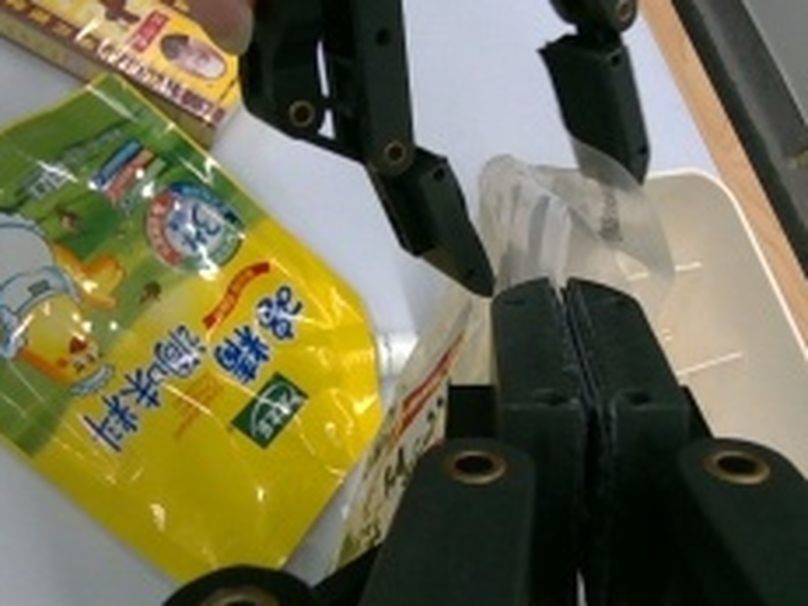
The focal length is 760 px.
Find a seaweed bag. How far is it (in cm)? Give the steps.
Location: (82, 285)
Opposite edges: (22, 453), (243, 195)
Size in pixels = sqrt((243 - 22)^2 + (453 - 195)^2) = 340 px
Physical size: about 14.0 cm
Distance = focal length * physical size / size in pixels = 760 * 14.0 / 340 = 31.3 cm
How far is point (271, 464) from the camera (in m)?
0.322
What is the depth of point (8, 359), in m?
0.292
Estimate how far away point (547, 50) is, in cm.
19.9
